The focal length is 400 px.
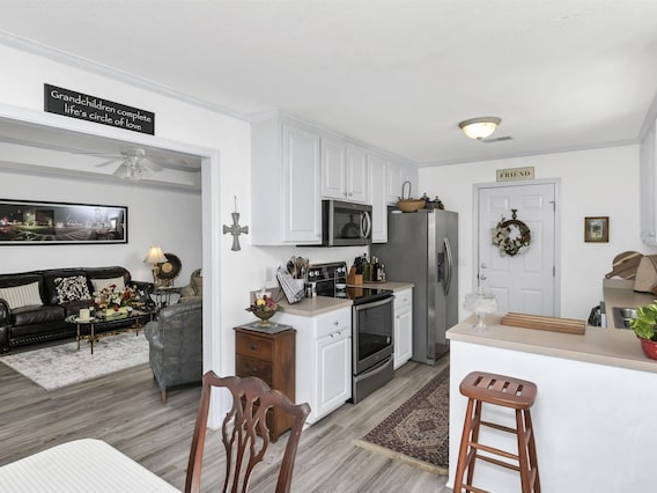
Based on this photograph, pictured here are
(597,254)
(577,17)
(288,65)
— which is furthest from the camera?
(597,254)

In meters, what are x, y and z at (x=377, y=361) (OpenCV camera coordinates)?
(0.45, 1.07, 3.76)

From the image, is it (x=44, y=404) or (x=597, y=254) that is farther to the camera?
(x=597, y=254)

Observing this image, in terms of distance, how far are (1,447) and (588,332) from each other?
3.85 m

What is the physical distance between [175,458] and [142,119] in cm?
219

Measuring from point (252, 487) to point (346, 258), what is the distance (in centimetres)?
271

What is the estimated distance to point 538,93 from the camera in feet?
9.10

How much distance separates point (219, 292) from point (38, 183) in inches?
184

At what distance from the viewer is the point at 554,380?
2027mm

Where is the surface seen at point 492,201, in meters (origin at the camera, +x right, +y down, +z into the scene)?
(1.98, -0.54, 4.94)

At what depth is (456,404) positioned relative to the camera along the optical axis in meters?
2.32

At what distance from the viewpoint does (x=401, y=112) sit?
318 centimetres

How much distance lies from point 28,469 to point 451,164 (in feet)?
16.3

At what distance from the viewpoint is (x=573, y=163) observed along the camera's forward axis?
14.5ft

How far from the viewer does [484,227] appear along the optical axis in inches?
197

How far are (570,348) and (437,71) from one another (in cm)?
166

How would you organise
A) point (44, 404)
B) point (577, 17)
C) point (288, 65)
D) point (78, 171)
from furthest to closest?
point (78, 171)
point (44, 404)
point (288, 65)
point (577, 17)

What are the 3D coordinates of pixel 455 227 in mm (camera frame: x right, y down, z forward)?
(1536, -232, 4945)

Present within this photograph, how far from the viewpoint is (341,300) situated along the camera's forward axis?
3.47 m

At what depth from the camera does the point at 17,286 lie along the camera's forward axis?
17.8 ft

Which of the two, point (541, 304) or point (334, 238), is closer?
point (334, 238)

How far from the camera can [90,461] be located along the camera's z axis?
1.30 metres
